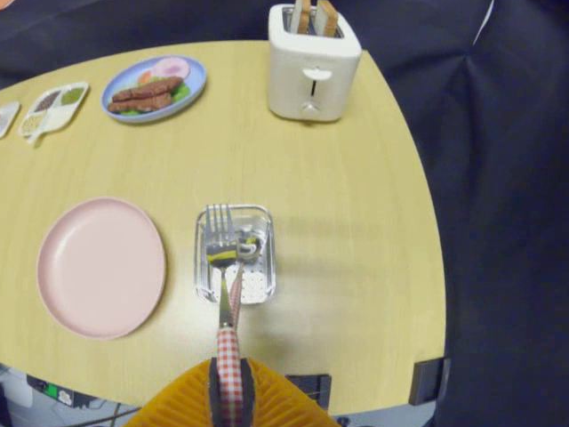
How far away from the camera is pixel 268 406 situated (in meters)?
0.08

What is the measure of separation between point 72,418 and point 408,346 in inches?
47.98

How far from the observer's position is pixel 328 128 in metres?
0.46

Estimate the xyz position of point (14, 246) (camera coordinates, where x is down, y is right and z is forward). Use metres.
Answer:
(0.051, -0.437, 0.309)

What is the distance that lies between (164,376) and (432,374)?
34.6 cm

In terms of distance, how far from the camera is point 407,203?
0.42 meters

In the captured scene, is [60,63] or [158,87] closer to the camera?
[158,87]

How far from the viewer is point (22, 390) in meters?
0.55

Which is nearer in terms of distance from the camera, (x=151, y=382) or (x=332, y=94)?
(x=151, y=382)

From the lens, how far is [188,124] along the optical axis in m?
0.44

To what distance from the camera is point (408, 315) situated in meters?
0.33

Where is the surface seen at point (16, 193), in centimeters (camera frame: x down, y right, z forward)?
(-5.9, -48.1, 34.9)

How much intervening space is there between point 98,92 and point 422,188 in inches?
25.80

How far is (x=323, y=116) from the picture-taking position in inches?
17.18

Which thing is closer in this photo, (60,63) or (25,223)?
(25,223)

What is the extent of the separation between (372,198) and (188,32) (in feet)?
2.17

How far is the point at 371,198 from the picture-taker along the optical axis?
1.347ft
